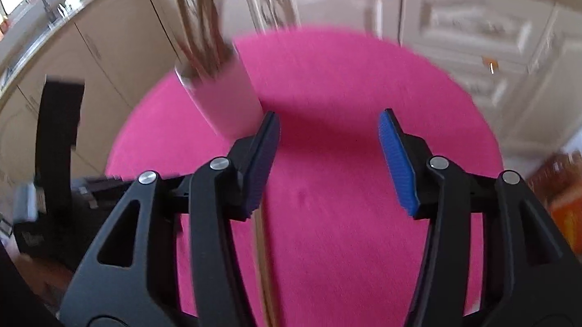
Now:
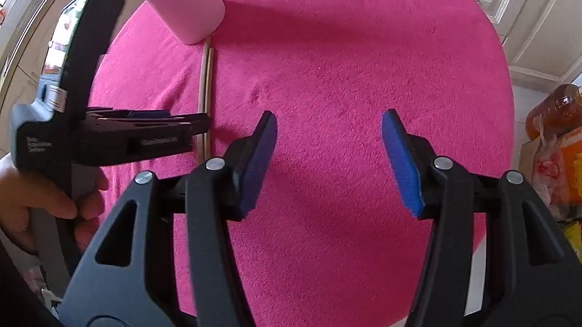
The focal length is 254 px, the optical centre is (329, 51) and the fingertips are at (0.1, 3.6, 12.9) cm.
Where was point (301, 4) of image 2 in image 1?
[336, 116]
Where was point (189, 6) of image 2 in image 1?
[235, 110]
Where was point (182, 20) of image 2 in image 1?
[225, 120]
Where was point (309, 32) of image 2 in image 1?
[345, 143]
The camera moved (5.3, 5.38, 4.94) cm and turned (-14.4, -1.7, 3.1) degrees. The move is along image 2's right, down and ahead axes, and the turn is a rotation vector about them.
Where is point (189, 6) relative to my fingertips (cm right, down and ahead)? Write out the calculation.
Same point in image 1: (235, 110)
Lens distortion: too large to triangulate
Estimated depth: about 24.8 cm
Right of the camera: about -15.6 cm
Down from the camera: about -4.9 cm
Offset = (right, down, depth) - fingertips = (-15.6, -4.9, 24.8) - (0.1, 3.6, 12.9) = (-15.7, -8.5, 11.9) cm
Between the fingers? no
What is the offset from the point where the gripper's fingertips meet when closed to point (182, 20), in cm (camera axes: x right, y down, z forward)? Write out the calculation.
Same point in image 1: (225, 120)
Lens distortion: too large to triangulate
Estimated depth: about 25.3 cm
Right of the camera: about -16.8 cm
Down from the camera: about -3.5 cm
Offset = (right, down, depth) - fingertips = (-16.8, -3.5, 25.3) - (0.1, 3.6, 12.9) = (-16.9, -7.1, 12.4) cm
Between the fingers? no
